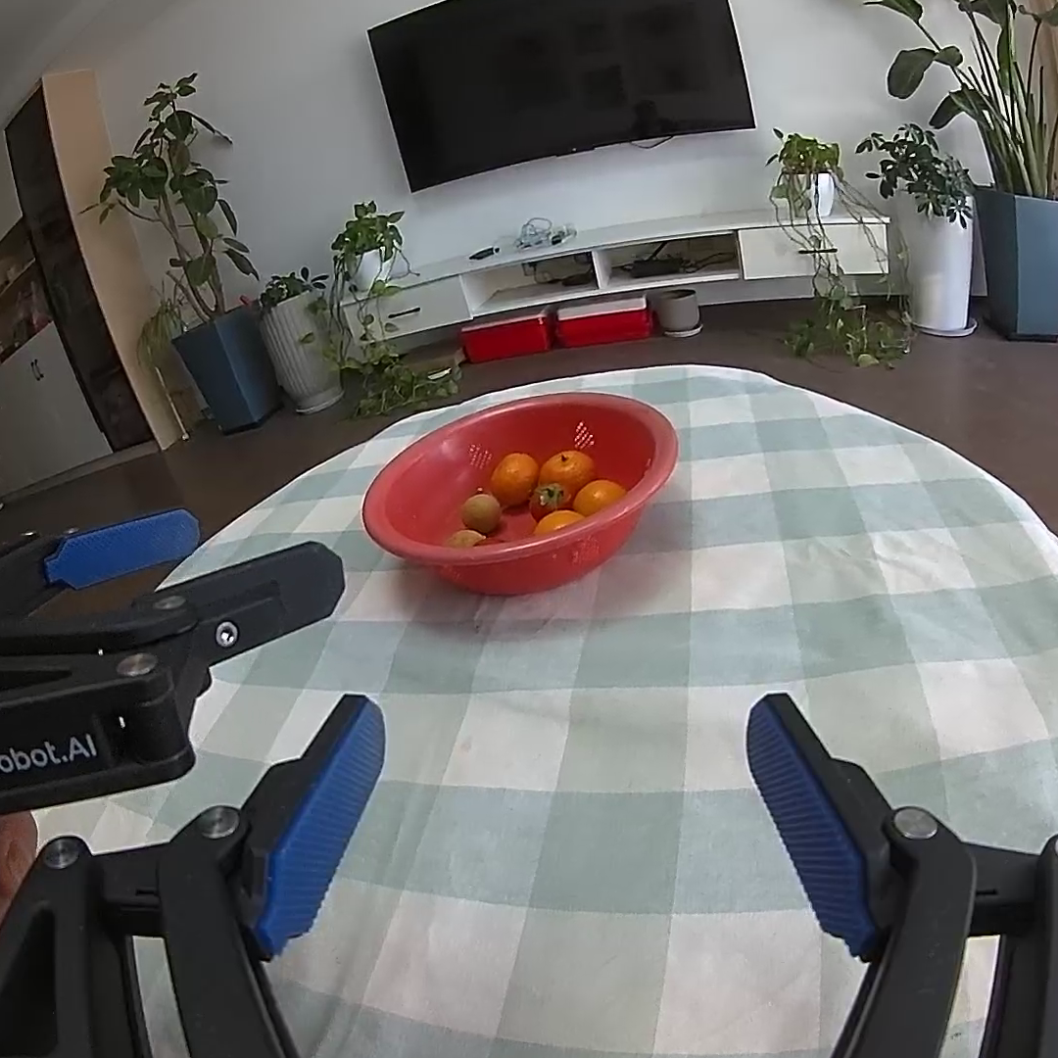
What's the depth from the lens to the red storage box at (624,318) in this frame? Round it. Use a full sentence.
From the viewpoint of this photo, the red storage box at (624,318) is 83 inches away.

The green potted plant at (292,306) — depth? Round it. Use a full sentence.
The distance between the camera and the green potted plant at (292,306) comes out to 83 inches.

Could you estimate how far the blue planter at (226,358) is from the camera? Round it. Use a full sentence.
The range from the camera to the blue planter at (226,358) is 88 inches.

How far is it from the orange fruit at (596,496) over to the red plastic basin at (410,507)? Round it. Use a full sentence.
The orange fruit at (596,496) and the red plastic basin at (410,507) sit about 5 inches from each other.

